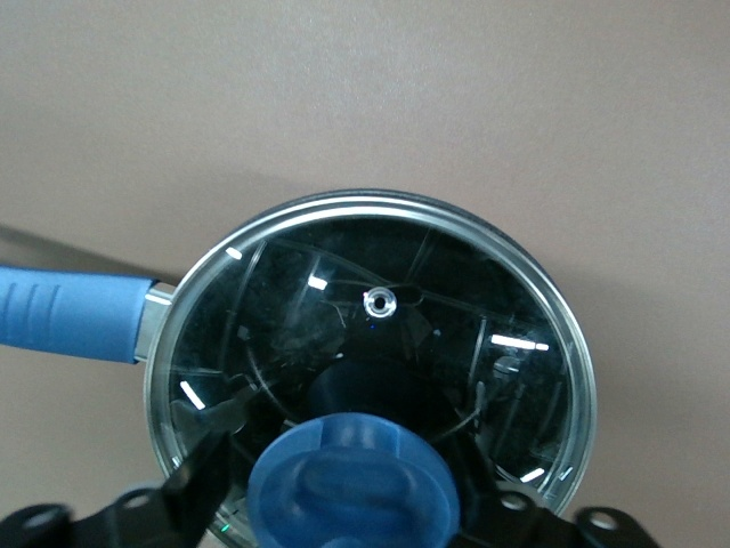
| 3D distance between point (437, 363) and point (480, 414) | 27 millimeters. |
| point (204, 75) depth estimate | 226 millimeters. |
| point (204, 75) to point (368, 21) dist | 88 millimeters. |
| point (480, 414) vs point (368, 21) nearer | Point (480, 414). |
| point (434, 525) range from camera | 124 millimeters. |
| viewer distance to point (437, 363) | 165 millimeters. |
| estimated depth of point (662, 395) | 258 millimeters. |
